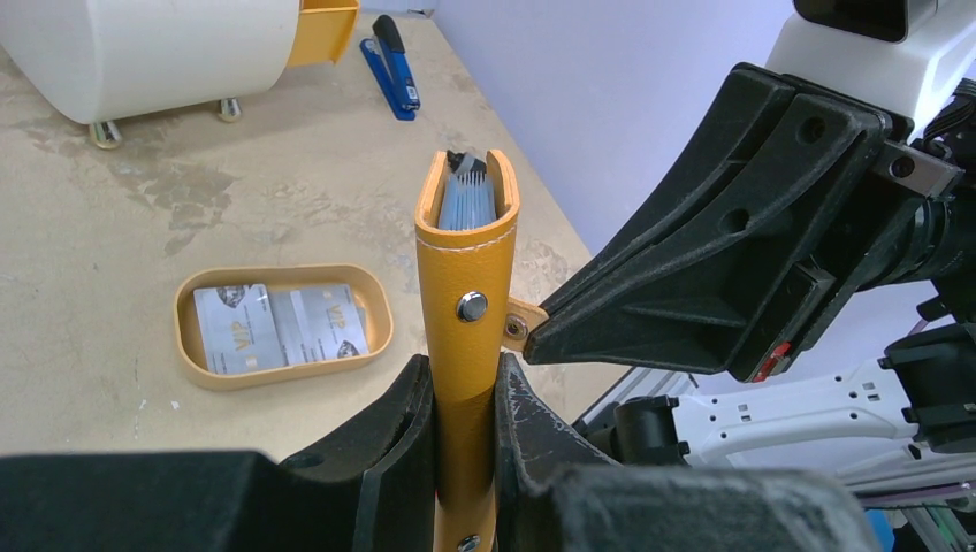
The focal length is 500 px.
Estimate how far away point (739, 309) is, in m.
0.18
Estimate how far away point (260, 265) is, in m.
0.50
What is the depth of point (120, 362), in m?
0.39
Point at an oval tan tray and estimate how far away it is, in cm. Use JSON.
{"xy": [317, 275], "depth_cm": 50.3}
